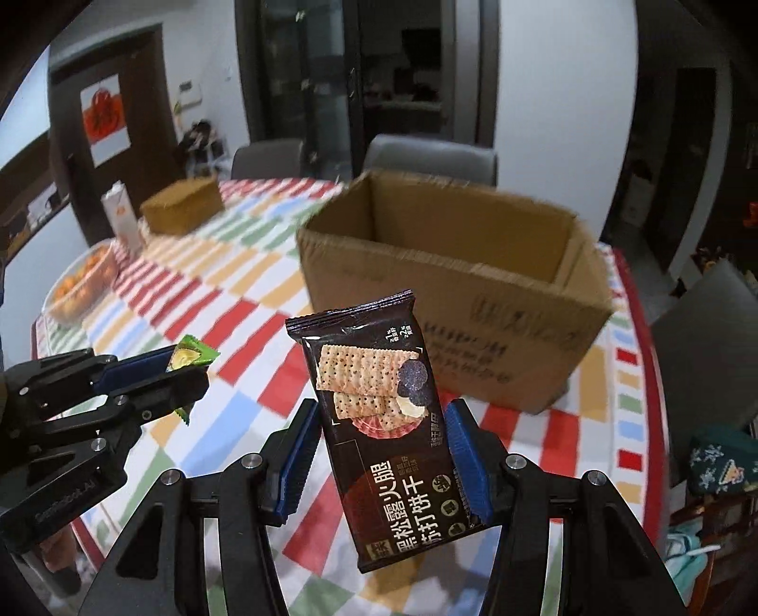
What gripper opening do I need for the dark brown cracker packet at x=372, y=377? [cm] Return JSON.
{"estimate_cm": 4.7}
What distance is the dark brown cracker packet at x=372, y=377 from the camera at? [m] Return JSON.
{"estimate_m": 0.116}
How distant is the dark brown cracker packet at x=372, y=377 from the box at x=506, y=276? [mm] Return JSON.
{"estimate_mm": 102}
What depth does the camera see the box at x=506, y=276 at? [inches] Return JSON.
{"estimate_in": 6.3}
